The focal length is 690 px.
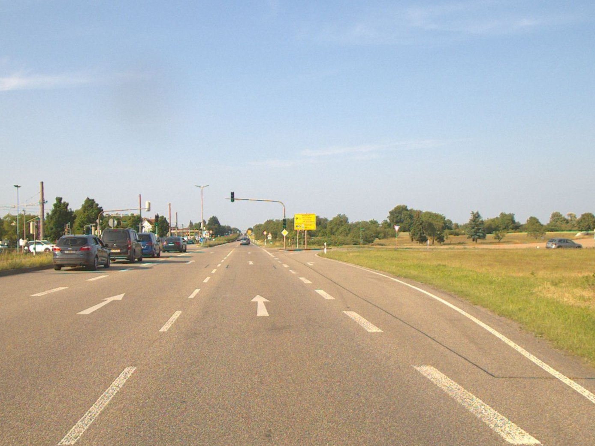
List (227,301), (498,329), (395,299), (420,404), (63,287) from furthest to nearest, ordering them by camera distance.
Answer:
(63,287) → (395,299) → (227,301) → (498,329) → (420,404)

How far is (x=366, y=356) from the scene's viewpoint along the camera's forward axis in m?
8.90

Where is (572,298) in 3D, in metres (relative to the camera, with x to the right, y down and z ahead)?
(6.44, 1.69, 16.60)

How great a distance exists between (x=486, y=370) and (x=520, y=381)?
578mm

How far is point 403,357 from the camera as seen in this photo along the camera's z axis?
868 cm

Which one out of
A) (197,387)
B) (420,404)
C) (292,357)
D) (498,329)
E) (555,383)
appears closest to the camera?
(420,404)

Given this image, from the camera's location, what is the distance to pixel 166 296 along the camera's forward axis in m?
16.9

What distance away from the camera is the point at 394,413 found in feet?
19.8

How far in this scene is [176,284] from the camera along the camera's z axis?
2109 cm

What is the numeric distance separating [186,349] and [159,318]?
342 cm

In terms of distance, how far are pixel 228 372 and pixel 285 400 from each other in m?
1.53

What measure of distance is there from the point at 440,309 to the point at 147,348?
7426 millimetres

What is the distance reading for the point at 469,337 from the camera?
34.8 ft

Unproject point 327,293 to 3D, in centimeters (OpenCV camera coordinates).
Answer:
(79, 179, 1853)

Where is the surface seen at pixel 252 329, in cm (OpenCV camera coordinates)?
(-72, 164, 1113)

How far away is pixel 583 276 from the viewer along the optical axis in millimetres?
22812

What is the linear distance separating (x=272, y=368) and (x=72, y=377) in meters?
2.22

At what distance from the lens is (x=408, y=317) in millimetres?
13138

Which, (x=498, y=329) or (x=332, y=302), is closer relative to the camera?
(x=498, y=329)

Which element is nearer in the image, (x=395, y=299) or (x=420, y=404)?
(x=420, y=404)

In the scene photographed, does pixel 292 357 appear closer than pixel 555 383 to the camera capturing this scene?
No

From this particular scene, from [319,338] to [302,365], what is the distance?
2.13 metres

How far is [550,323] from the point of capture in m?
12.0
